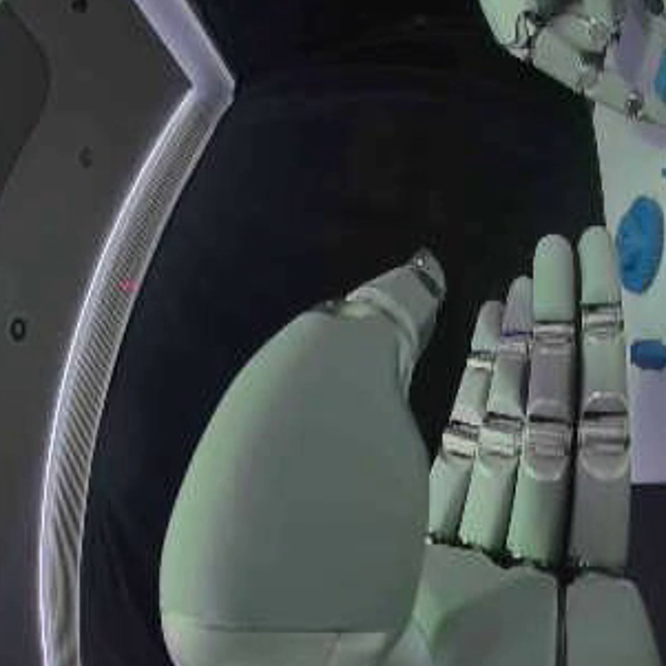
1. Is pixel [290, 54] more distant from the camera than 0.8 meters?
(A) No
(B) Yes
B
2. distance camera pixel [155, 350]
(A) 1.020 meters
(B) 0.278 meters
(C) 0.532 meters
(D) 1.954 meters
A
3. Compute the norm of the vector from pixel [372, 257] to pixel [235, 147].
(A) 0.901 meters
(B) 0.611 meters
A
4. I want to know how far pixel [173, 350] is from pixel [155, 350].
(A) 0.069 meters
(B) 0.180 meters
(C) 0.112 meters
C
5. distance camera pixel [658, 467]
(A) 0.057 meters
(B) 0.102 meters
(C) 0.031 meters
B
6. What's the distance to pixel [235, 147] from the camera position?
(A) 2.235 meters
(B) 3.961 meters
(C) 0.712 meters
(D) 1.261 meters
D
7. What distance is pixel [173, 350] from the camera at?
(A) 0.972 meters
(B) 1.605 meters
A
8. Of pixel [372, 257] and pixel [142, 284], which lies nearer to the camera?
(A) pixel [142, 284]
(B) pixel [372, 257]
B
